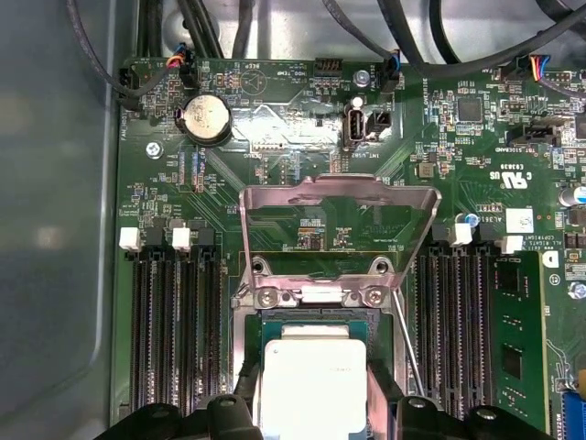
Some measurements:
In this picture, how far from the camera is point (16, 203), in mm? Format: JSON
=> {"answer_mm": 102}
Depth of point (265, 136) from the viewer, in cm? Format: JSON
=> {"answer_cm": 16.6}
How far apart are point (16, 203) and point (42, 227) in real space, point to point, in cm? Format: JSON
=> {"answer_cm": 1.3}
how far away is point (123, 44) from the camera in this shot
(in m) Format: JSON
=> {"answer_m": 0.168}
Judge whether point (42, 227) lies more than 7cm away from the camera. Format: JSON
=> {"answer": true}
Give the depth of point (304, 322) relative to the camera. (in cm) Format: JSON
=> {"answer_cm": 15.5}
